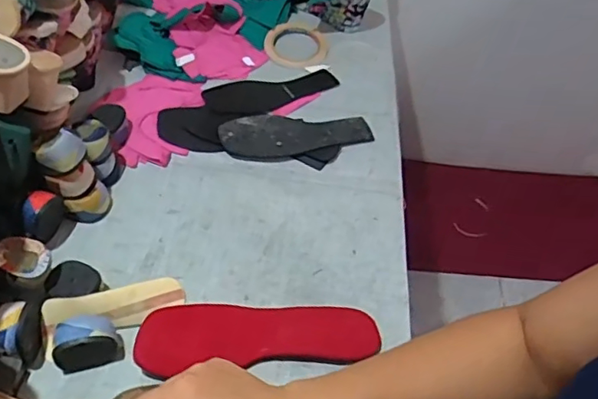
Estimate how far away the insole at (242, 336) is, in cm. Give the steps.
Edges: (133, 345), (377, 325)
Real size ≈ 25.6 cm
Size in pixels = √((377 - 133)² + (345 - 325)²) = 245 px
Focal length ≈ 560 px
Depth = focal length × real size / size in pixels = 560 × 25.6 / 245 = 58.5 cm
